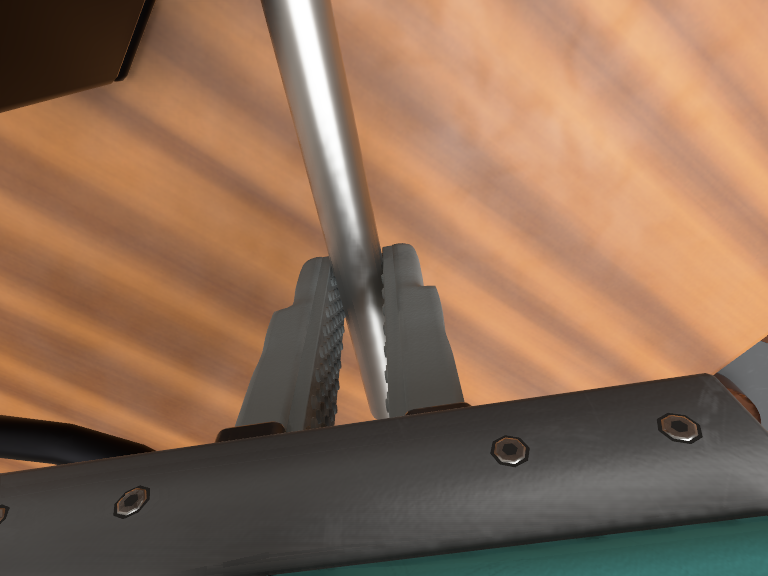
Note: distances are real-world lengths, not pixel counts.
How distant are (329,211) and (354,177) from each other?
1.2cm

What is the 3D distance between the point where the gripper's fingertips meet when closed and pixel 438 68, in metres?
0.112

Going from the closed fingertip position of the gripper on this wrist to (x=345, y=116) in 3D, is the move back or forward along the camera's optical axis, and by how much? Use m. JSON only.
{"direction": "back", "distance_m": 0.037}

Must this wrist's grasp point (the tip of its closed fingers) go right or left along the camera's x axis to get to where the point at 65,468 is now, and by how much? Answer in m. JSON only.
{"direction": "left", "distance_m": 0.041}

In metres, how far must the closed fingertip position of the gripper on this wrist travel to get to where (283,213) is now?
0.102

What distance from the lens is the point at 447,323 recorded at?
10.85 inches

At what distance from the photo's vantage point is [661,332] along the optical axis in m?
0.283

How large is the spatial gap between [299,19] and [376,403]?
4.71 inches

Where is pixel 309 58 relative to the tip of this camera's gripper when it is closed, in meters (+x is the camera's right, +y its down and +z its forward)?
(-0.010, -0.049, -0.046)

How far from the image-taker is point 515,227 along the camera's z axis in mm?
244

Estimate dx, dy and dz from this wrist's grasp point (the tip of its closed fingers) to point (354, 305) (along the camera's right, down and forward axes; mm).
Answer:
(-2, 9, -11)

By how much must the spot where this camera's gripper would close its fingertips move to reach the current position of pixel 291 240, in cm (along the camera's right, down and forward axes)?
(-4.3, -2.2, 9.3)

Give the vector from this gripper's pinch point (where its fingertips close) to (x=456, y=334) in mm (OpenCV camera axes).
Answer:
(51, 32, 127)

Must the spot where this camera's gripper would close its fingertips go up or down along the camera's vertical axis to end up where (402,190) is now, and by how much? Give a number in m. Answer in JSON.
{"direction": "up", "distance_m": 0.046}

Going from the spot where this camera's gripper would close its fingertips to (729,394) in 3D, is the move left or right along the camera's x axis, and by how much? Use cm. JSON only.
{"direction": "right", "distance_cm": 5.2}

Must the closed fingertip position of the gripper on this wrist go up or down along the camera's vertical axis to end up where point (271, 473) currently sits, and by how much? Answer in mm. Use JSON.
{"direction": "down", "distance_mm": 29}

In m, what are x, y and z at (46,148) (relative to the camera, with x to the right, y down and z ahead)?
(-0.161, -0.067, 0.218)

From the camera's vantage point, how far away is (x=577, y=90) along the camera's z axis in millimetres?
210

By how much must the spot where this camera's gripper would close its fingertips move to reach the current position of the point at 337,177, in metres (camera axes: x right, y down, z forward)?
(-0.005, -0.025, -0.032)
